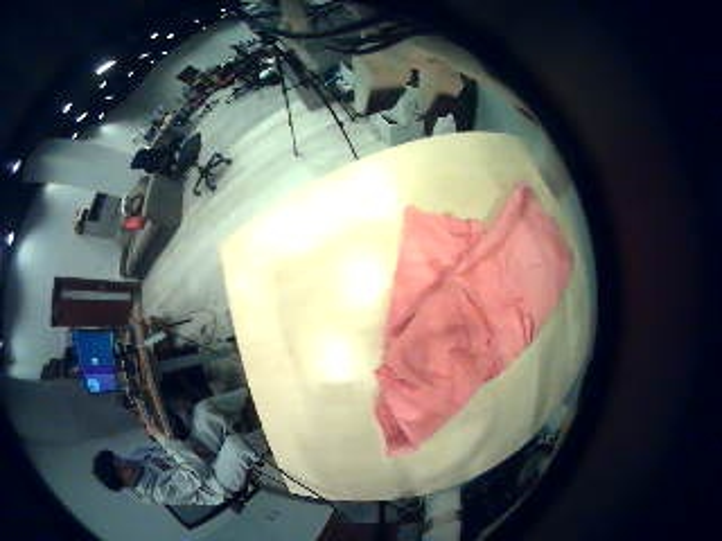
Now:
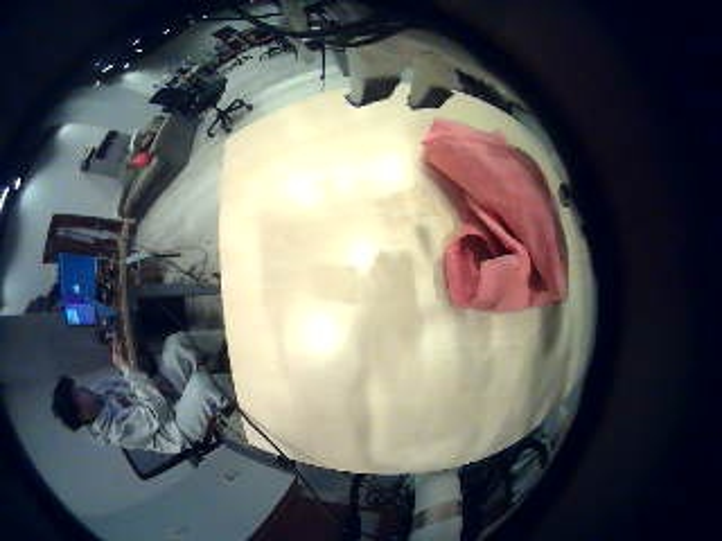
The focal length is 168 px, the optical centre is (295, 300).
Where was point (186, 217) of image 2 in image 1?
[188, 277]
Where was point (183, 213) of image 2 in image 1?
[185, 273]
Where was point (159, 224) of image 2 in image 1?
[162, 285]
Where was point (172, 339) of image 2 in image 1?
[200, 406]
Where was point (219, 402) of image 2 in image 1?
[254, 457]
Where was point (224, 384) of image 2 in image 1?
[256, 441]
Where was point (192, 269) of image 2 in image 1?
[204, 331]
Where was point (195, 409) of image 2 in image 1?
[232, 465]
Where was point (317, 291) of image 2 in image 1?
[326, 399]
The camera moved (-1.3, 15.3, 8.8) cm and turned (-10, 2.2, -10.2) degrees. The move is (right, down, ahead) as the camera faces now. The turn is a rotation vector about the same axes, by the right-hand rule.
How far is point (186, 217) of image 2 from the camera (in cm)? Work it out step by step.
Match in image 1: (188, 277)
Lens distortion: too large to triangulate
Depth: about 162.2 cm
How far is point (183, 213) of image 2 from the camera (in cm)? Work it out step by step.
Match in image 1: (185, 273)
Lens distortion: too large to triangulate
Depth: about 165.1 cm
